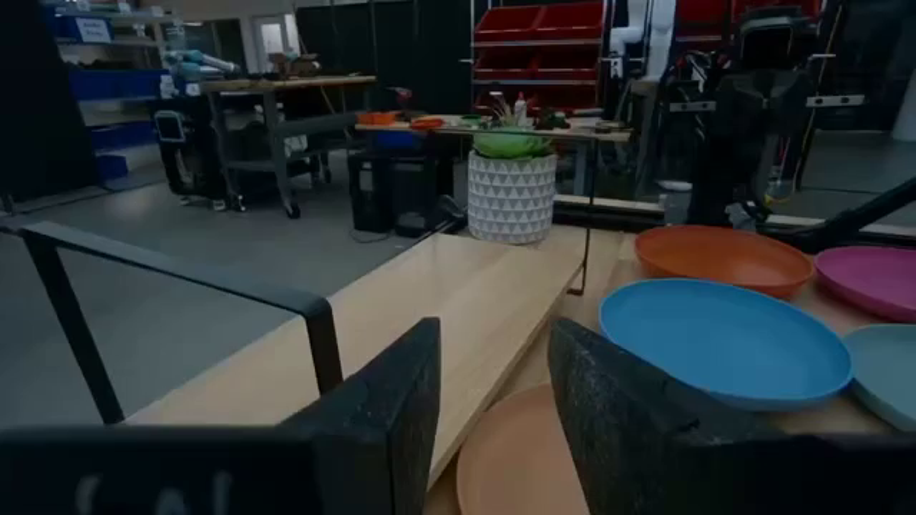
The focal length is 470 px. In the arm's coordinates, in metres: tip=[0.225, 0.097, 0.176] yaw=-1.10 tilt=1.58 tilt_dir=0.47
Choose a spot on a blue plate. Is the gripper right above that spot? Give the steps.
Blue plate: at (733, 341)
Where the gripper would land: below the image
Offset right in the image ~ 0.239 m
Offset up in the image ~ 0.282 m
Image right, in the arm's axes = (cos(yaw), sin(yaw)) = (cos(-1.10), sin(-1.10)) = (0.454, -0.891)
Image up, in the arm's axes = (-sin(yaw), cos(yaw)) = (0.891, 0.454)
Move = offset right * image right + offset up * image up = 0.239 * (0.454, -0.891) + 0.282 * (0.891, 0.454) = (0.360, -0.085) m
Target = tip + move = (0.225, 0.097) + (0.360, -0.085) = (0.585, 0.012) m
Length of the move = sqrt(0.360**2 + (-0.085)**2) = 0.370 m
Lined up (within 0.02 m)? 0.370 >= 0.02, so no
